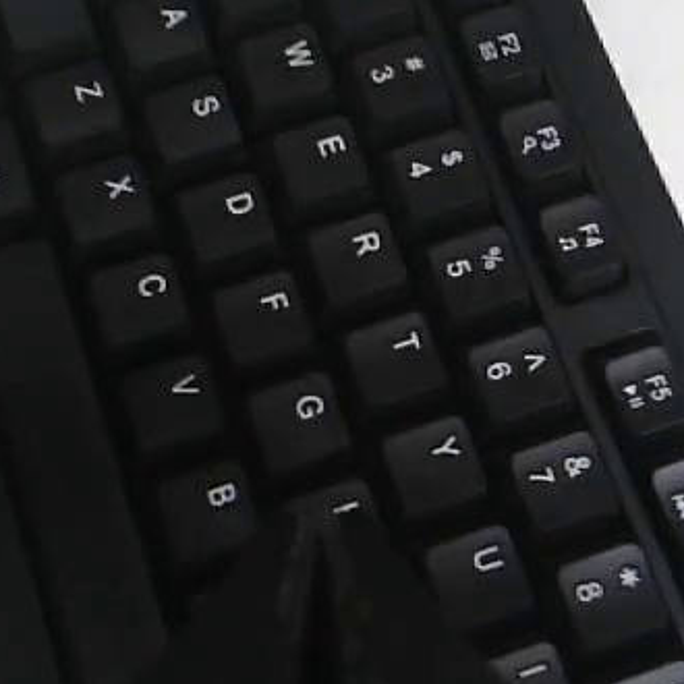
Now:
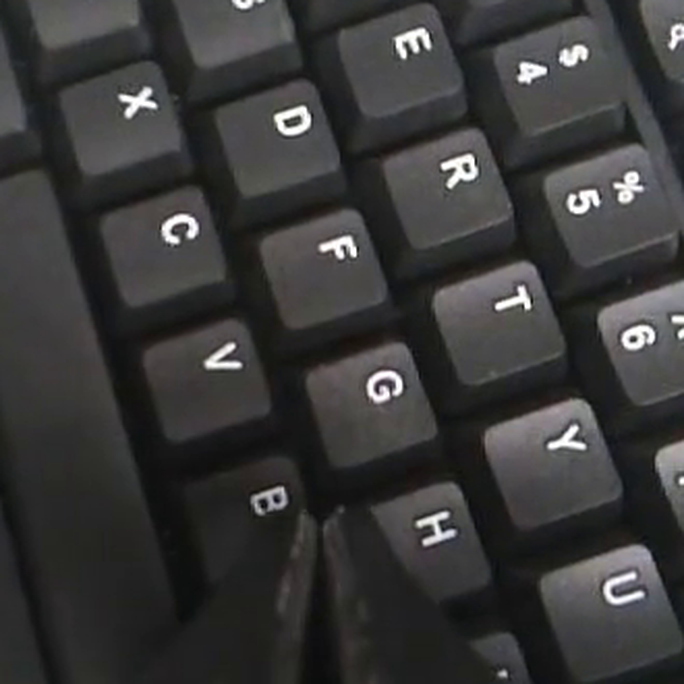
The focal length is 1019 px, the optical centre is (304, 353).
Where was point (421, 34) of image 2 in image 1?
[338, 139]
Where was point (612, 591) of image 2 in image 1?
[480, 560]
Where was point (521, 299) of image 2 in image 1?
[413, 341]
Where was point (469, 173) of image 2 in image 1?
[374, 245]
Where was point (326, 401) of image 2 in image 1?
[265, 418]
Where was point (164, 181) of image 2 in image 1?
[140, 248]
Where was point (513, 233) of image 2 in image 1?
[406, 291]
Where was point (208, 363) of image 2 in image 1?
[174, 389]
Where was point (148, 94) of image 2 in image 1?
[127, 181]
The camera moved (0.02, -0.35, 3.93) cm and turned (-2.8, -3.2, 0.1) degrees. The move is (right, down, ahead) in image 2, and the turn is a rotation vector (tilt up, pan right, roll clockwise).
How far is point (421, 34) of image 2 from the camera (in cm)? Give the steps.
Match in image 1: (338, 139)
Lens distortion: small
With the camera's turn undone = (338, 139) rotated by (2.8, 3.2, -0.1) degrees = (395, 85)
Disparity in y = 85 - 34 = 51 px
Pixels from centre = 85 - 353 = -268 px
Depth = (focal length · move down - pixels from centre · move ahead) / disparity = (1019 · (-0.35) - (-268) · 3.93) / 51 = (-356.65 - (-1053.24)) / 51 = 696.59 / 51 = 13.7 cm
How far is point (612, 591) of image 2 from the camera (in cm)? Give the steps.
Match in image 1: (480, 560)
Lens distortion: small
With the camera's turn undone = (480, 560) rotated by (2.8, 3.2, -0.1) degrees = (538, 510)
Disparity in y = 510 - 591 = -81 px
Pixels from centre = 510 - 353 = 157 px
Depth = (focal length · move down - pixels from centre · move ahead) / disparity = (1019 · (-0.35) - 157 · 3.93) / (-81) = (-356.65 - 617.01) / (-81) = -973.66 / (-81) = 12.0 cm
